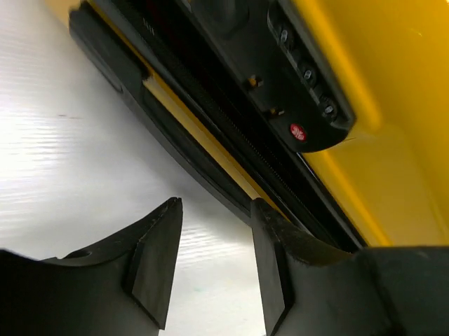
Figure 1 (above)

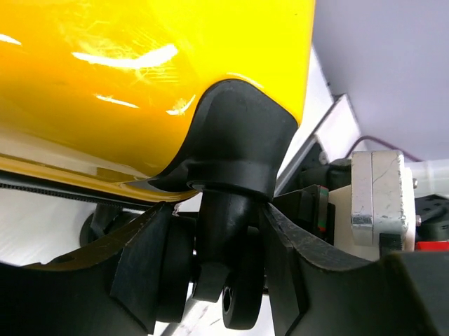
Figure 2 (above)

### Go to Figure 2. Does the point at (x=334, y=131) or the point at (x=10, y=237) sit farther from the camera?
Looking at the point at (x=334, y=131) and the point at (x=10, y=237), the one further back is the point at (x=334, y=131).

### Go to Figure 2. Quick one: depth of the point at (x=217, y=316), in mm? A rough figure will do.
The depth of the point at (x=217, y=316) is 399 mm.

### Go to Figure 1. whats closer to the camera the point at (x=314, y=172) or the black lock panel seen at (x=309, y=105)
In the depth comparison of the point at (x=314, y=172) and the black lock panel seen at (x=309, y=105), the closer one is the black lock panel seen at (x=309, y=105).

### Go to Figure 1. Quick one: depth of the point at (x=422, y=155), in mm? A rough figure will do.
Along the camera's viewing axis, the point at (x=422, y=155) is 124 mm out.

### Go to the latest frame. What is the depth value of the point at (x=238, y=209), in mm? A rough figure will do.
The distance between the lens and the point at (x=238, y=209) is 118 mm.

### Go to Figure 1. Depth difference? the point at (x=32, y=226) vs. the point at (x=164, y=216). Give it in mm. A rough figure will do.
The point at (x=32, y=226) is more remote from the camera than the point at (x=164, y=216) by 85 mm.

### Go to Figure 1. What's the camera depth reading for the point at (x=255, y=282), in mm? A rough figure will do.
The camera is separated from the point at (x=255, y=282) by 307 mm.

